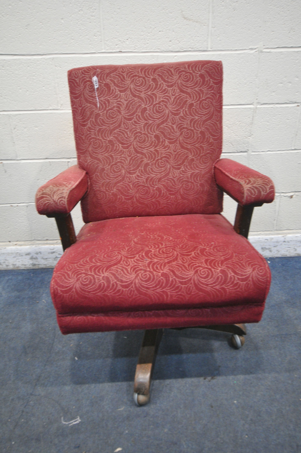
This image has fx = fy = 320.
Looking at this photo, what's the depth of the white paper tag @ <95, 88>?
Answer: about 99.4 centimetres
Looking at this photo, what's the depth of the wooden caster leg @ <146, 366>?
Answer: about 90.4 centimetres
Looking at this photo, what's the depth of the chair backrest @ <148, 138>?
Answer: about 103.9 centimetres
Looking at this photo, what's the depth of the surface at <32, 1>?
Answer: about 111.9 centimetres
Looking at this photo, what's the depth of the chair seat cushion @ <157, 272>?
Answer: about 75.8 centimetres
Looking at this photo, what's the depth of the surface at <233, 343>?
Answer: about 103.4 centimetres
